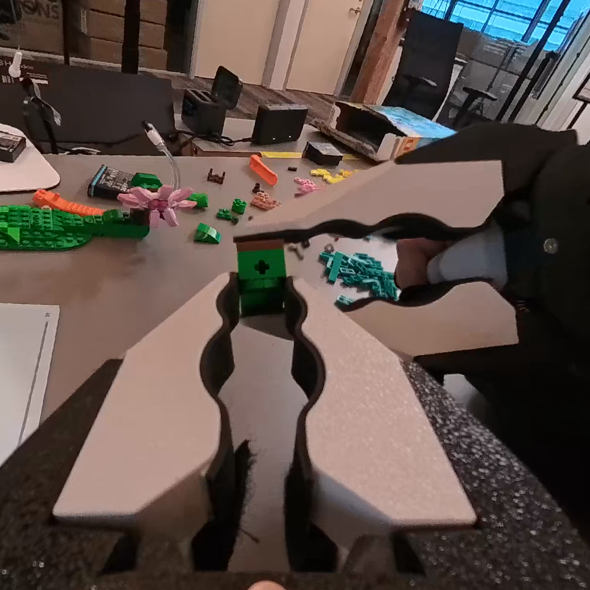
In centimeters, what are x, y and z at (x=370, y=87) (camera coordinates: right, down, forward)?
(62.3, -181.6, 387.5)

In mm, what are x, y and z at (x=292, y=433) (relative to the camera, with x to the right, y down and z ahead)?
(-4, 88, 255)

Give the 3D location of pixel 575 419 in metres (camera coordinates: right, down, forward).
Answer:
(0.177, 0.082, 0.277)

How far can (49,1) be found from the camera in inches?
124.38

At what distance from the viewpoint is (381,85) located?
3926mm

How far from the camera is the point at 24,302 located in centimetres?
26.9

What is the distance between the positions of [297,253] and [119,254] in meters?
0.181

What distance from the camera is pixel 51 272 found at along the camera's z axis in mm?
301

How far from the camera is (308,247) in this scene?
46.6cm

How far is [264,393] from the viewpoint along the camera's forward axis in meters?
0.274

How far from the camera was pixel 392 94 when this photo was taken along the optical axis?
273.2 cm

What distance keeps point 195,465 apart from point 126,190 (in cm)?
40.9

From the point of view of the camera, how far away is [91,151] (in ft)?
1.810

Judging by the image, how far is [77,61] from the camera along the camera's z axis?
11.156ft
